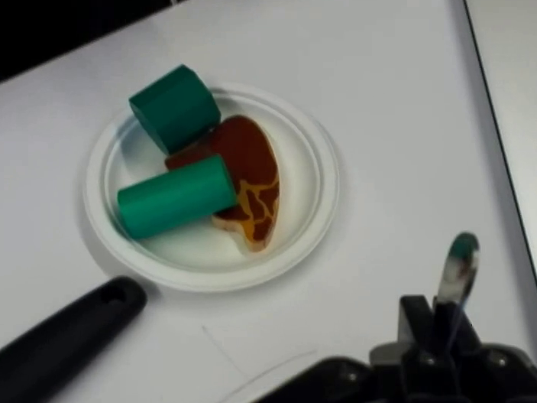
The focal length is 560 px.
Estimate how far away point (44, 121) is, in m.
0.36
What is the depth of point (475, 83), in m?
0.42
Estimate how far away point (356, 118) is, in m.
0.39
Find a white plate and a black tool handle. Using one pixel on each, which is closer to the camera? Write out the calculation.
White plate: at (194, 259), depth ~ 32.9 cm
Black tool handle: at (14, 381), depth ~ 27.0 cm
Compare the depths: 27.0 < 32.9
Answer: black tool handle
